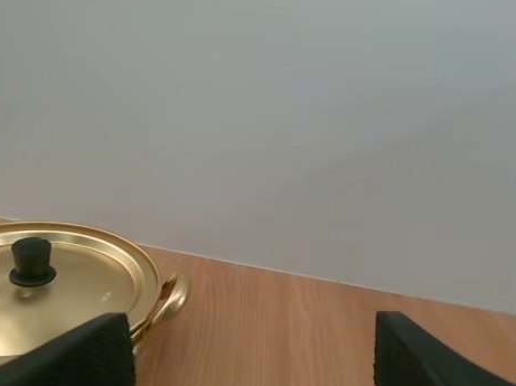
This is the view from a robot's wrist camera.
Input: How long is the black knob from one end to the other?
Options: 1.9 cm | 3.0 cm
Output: 3.0 cm
